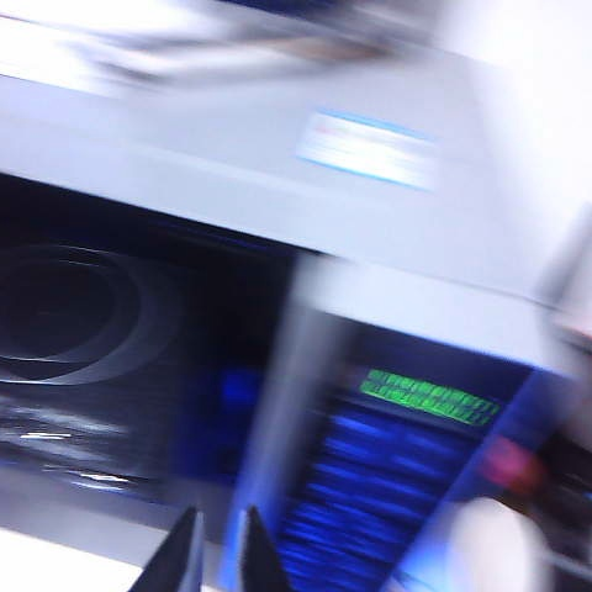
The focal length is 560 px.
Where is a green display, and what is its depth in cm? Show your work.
Location: (412, 394)
Endpoints: (366, 379), (494, 415)
Size in the image = √((494 − 366)² + (415 − 379)²) = 133 px
True size ≈ 4.5 cm
Distance from the camera = focal length × true size / size in the image = 560 × 4.5 / 133 = 18.9 cm
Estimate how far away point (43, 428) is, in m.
0.37
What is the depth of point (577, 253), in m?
0.57
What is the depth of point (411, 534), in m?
0.25
